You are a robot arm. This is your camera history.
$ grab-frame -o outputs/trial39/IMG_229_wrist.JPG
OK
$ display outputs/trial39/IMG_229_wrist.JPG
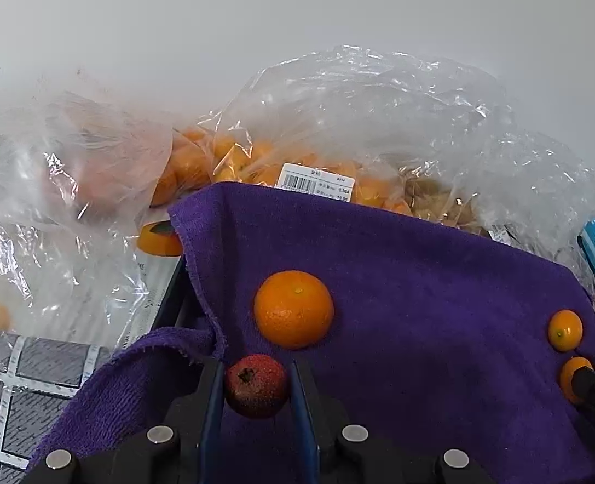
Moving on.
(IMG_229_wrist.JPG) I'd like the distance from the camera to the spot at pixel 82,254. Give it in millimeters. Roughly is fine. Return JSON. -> {"result_mm": 156}
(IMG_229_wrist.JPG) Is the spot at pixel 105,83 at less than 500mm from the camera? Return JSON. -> {"result": true}
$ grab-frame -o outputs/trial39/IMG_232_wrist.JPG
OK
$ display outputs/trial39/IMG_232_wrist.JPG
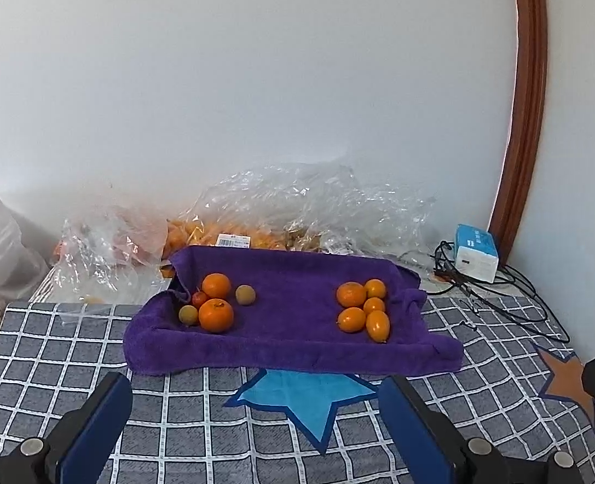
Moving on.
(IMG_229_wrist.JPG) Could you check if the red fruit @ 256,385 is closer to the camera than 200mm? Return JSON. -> {"result": true}
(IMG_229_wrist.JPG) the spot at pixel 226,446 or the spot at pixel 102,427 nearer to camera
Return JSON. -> {"result": "spot at pixel 102,427"}
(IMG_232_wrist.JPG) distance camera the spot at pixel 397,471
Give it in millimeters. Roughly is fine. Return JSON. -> {"result_mm": 245}
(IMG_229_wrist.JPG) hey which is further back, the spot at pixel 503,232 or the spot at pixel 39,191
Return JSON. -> {"result": "spot at pixel 503,232"}
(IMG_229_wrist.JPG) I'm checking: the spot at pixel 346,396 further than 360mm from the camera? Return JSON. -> {"result": false}
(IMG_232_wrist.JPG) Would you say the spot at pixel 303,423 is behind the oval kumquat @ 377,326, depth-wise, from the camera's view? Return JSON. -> {"result": false}
